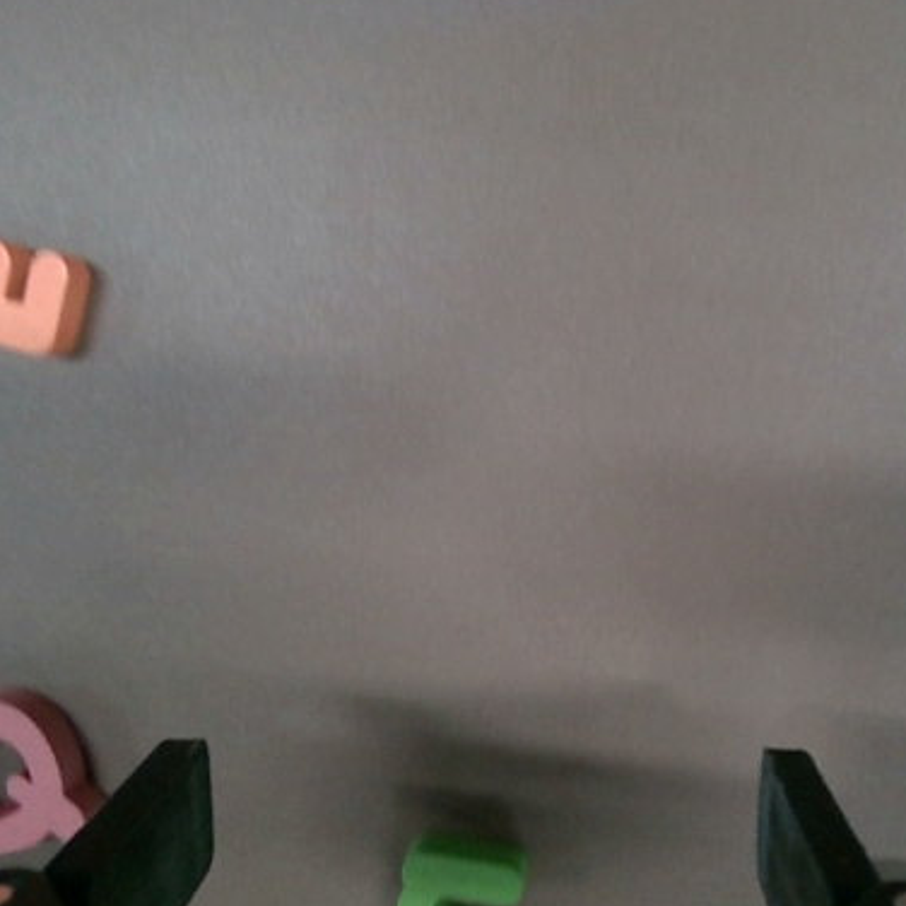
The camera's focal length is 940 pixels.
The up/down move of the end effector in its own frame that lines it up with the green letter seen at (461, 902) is 0.033 metres down.
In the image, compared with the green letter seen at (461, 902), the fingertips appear higher.
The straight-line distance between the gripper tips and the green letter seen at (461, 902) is 0.040 metres.
